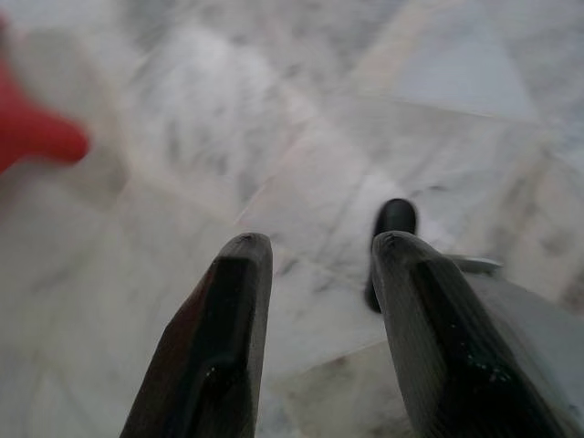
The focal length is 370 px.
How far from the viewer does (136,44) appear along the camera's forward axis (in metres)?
0.703

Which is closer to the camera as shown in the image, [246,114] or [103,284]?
[246,114]

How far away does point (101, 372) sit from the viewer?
80.2 cm

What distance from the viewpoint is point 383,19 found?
643 mm

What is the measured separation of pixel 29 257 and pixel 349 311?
2.404 feet

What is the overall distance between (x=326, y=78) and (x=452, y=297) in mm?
641

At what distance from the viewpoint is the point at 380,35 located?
2.112 feet

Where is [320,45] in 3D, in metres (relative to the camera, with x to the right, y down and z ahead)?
(0.045, -0.305, 0.653)

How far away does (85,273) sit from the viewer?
0.808 metres

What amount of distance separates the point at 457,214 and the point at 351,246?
188 mm

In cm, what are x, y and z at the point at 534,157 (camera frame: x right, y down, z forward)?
(40.3, -10.4, 62.6)

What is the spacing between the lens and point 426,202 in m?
0.640

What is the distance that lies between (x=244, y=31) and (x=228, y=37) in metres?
0.030

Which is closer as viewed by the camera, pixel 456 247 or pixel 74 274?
pixel 456 247

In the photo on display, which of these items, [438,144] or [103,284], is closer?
[438,144]

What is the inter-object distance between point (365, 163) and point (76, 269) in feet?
2.163

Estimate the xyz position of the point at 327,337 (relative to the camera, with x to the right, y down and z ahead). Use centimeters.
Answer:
(5.6, 20.8, 65.6)

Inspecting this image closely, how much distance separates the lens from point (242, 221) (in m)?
0.665

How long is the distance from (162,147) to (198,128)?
0.077m

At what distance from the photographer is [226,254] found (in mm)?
87

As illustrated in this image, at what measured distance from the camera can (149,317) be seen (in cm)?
74.4
